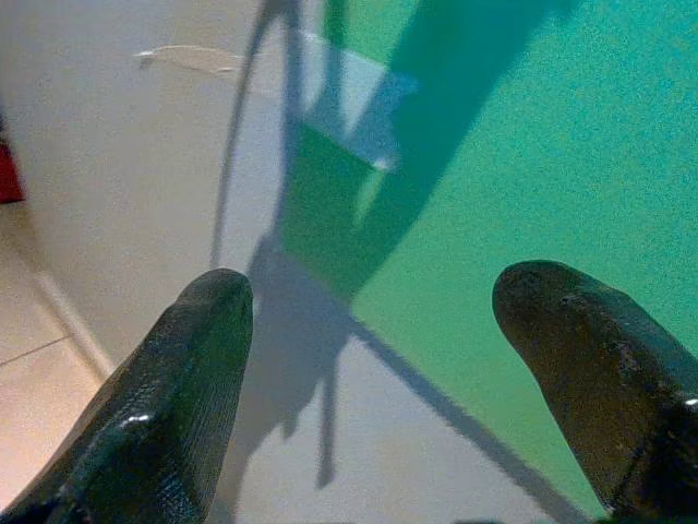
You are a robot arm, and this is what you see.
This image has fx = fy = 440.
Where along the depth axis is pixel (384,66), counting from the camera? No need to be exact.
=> 21 cm
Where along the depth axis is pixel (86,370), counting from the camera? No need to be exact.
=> 86 cm
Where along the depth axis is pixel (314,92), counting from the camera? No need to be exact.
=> 24 cm
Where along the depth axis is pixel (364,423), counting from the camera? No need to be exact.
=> 31 cm
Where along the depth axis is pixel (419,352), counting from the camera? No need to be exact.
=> 25 cm
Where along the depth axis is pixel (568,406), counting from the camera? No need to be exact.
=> 8 cm
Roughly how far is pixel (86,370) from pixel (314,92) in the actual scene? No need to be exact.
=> 86 cm
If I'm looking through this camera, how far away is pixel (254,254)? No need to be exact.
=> 33 cm
